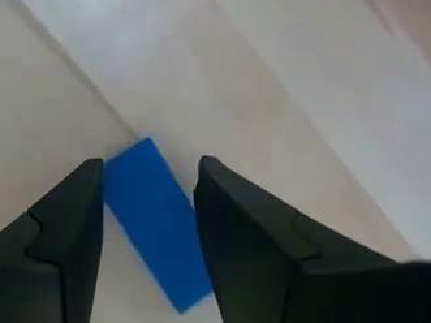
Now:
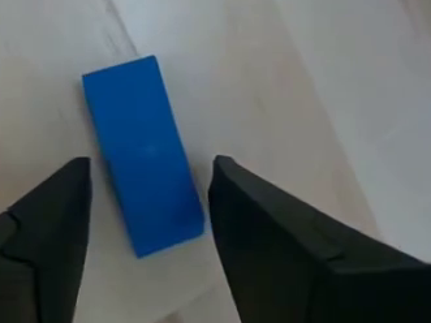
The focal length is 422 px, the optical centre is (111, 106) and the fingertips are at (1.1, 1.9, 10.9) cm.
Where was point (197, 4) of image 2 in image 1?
[175, 69]
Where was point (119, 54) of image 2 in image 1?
[117, 135]
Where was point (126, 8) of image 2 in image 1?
[112, 91]
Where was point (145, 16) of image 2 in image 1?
[131, 95]
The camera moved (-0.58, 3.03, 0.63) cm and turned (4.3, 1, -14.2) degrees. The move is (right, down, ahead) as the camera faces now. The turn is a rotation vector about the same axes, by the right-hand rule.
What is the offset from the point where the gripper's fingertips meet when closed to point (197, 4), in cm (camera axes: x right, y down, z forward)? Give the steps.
In image 1: (175, 69)
Lens distortion: small
Corrected for the turn = (175, 69) rotated by (-4.3, -1, 14.2) degrees = (171, 116)
Disparity in y = 116 - 4 = 112 px
Pixels from centre = 116 - 106 = 10 px
Depth = (focal length * move down - pixels from centre * move ahead) / disparity = (422 * 3.03 - 10 * 0.63) / 112 = (1278.66 - 6.3) / 112 = 1272.36 / 112 = 11.4 cm
Right of the camera = (x - centre x) * depth / focal length = (197 - 111) * 11.4 / 422 = 2.3 cm
Down from the camera = (y - centre y) * depth / focal length = (4 - 106) * 11.4 / 422 = -2.8 cm
Offset = (right, down, depth) - fingertips = (2.3, -2.8, 11.4) - (1.1, 1.9, 10.9) = (1.2, -4.7, 0.5) cm
If I closed now, would that point be between the fingertips? no
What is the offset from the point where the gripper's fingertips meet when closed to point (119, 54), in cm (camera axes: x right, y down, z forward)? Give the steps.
In image 1: (117, 135)
Lens distortion: small
Corrected for the turn = (117, 135) rotated by (-4.3, -1, 14.2) degrees = (98, 166)
Disparity in y = 166 - 54 = 112 px
Pixels from centre = 166 - 106 = 60 px
Depth = (focal length * move down - pixels from centre * move ahead) / disparity = (422 * 3.03 - 60 * 0.63) / 112 = (1278.66 - 37.8) / 112 = 1240.86 / 112 = 11.1 cm
Right of the camera = (x - centre x) * depth / focal length = (119 - 111) * 11.1 / 422 = 0.2 cm
Down from the camera = (y - centre y) * depth / focal length = (54 - 106) * 11.1 / 422 = -1.4 cm
Offset = (right, down, depth) - fingertips = (0.2, -1.4, 11.1) - (1.1, 1.9, 10.9) = (-0.9, -3.3, 0.2) cm
If I closed now, would that point be between the fingertips? no
